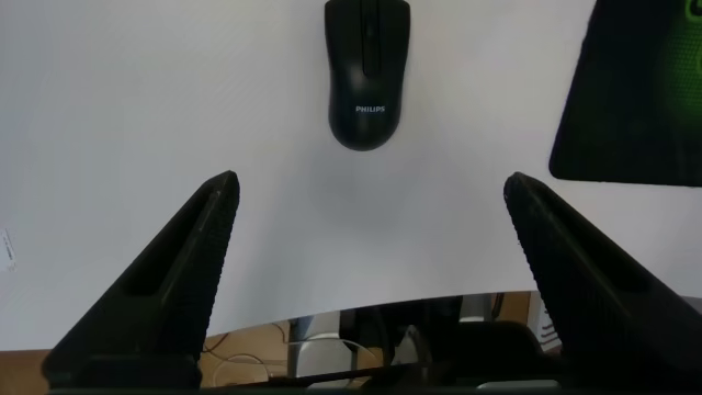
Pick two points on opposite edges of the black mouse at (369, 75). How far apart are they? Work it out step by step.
Physical span ≈ 6.6 cm
Opposite edges: (331, 75), (403, 75)
Span in the image = 403 - 331 = 72 px
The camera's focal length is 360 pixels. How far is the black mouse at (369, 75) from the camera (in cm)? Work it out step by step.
Distance = focal length × physical span / span in the image = 360 × 6.6 / 72 = 33.0 cm
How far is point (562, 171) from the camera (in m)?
0.406
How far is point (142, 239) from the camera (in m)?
0.342
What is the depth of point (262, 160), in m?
0.350
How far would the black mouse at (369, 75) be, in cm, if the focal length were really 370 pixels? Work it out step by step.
Distance = focal length × physical span / span in the image = 370 × 6.6 / 72 = 33.9 cm
